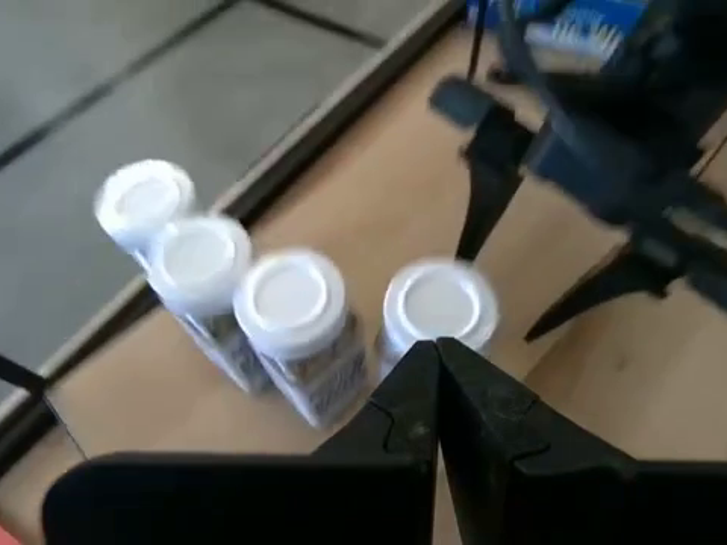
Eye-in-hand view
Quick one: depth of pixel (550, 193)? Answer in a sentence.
Relative to the camera, pixel (550, 193) sits at a depth of 35.5 cm.
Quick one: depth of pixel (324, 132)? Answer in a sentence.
Relative to the camera, pixel (324, 132) sits at a depth of 44.3 cm.
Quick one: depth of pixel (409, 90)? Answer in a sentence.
Relative to the camera, pixel (409, 90) sits at a depth of 48.1 cm.
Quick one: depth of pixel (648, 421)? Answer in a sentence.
Relative to the camera, pixel (648, 421) sits at a depth of 30.6 cm.
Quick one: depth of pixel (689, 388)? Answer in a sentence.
Relative to the camera, pixel (689, 388) sits at a depth of 31.5 cm.
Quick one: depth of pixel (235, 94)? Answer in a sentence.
Relative to the camera, pixel (235, 94) sits at a depth of 175.6 cm.
